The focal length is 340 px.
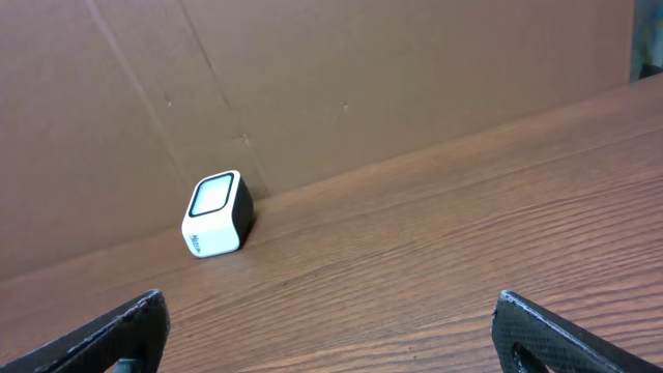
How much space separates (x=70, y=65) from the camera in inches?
22.52

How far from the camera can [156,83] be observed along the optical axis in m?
0.581

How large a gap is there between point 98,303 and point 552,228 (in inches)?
24.77

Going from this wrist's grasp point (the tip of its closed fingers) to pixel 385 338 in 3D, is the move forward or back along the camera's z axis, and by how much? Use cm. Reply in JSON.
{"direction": "forward", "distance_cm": 20.0}

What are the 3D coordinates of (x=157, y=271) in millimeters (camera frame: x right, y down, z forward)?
(-278, 142, 545)

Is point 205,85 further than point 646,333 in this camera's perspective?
Yes

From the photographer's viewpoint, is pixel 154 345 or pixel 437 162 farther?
pixel 437 162

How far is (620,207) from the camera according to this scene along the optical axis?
33.3 centimetres

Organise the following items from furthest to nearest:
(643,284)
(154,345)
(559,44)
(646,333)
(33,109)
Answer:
(33,109) > (559,44) > (643,284) > (646,333) > (154,345)

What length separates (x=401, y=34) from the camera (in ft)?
1.759

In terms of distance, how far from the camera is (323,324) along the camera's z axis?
33.1 cm

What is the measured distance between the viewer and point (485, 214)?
15.48 inches

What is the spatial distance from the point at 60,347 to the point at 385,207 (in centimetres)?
43.9

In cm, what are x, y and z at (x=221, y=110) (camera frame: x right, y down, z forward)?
(-19.1, -13.3, 59.8)

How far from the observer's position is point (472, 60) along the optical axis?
55.0 cm

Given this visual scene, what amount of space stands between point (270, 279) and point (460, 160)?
33.7cm

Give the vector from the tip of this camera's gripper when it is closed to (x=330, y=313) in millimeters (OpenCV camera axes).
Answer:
(3, 96, 247)

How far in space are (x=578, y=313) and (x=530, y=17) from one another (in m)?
0.464

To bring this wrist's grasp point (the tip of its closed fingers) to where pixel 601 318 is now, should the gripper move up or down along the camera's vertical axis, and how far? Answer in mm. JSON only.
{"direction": "down", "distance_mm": 64}

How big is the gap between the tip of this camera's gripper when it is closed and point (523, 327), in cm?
4.9

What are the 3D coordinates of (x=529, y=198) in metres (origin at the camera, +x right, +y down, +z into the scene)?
(0.236, 0.015, 0.391)

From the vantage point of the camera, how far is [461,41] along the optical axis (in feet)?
1.766

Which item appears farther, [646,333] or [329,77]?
[329,77]

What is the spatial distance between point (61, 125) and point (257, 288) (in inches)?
20.29

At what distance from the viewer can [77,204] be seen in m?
0.693

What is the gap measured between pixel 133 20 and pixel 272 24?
22.7cm

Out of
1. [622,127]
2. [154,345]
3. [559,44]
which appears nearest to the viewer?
[154,345]
